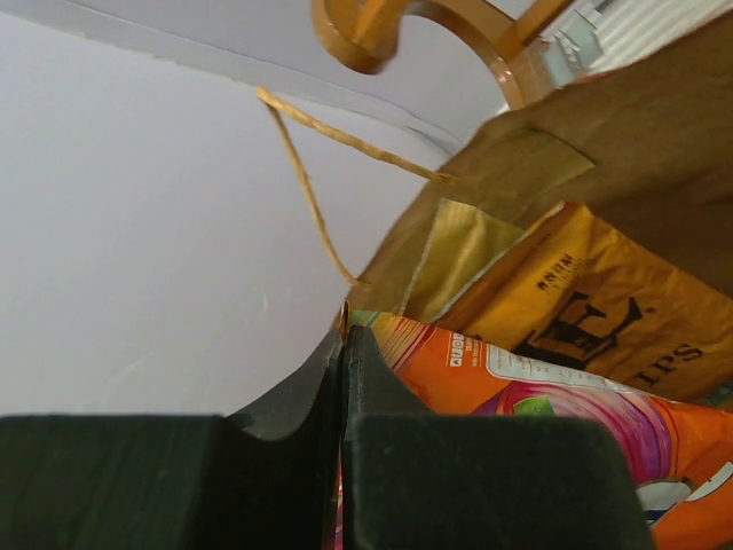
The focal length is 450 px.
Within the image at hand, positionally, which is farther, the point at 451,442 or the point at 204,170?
the point at 204,170

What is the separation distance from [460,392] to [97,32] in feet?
1.470

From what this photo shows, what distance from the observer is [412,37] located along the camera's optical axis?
443 mm

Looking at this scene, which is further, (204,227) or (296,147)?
(296,147)

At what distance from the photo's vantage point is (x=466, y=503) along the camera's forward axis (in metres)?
0.029

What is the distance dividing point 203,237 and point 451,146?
1.121 feet

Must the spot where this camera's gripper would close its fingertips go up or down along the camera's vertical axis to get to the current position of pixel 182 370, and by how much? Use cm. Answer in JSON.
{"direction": "down", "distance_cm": 4.5}

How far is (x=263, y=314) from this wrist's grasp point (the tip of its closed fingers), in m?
0.228

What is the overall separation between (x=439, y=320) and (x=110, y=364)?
0.775 feet

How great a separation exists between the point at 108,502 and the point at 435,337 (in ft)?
0.388

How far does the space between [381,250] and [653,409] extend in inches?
5.14

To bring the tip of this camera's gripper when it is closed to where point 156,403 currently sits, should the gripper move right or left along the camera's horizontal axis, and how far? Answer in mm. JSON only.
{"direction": "left", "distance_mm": 137}

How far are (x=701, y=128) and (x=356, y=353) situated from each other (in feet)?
0.478

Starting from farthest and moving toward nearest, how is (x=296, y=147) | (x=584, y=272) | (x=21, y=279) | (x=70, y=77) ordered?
(x=296, y=147)
(x=70, y=77)
(x=21, y=279)
(x=584, y=272)

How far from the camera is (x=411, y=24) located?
0.432 meters

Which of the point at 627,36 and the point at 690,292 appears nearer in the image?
the point at 690,292

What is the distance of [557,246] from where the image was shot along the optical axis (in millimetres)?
164

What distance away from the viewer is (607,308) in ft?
0.568

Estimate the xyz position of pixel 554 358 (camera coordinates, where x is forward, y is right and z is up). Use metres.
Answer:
(0.181, 0.074, -0.031)

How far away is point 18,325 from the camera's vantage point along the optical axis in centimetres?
28.0

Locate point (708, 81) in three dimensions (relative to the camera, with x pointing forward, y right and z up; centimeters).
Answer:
(13.6, 10.4, 6.1)

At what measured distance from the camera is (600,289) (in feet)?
0.557

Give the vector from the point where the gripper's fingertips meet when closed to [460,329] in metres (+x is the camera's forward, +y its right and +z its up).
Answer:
(0.027, 0.043, 0.000)

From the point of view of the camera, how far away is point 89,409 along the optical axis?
0.281 meters

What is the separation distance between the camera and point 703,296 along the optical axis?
0.173 metres

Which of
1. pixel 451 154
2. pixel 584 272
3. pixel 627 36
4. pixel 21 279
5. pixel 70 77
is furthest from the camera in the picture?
pixel 451 154

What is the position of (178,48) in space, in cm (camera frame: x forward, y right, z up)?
(41.7, -18.1, 21.8)
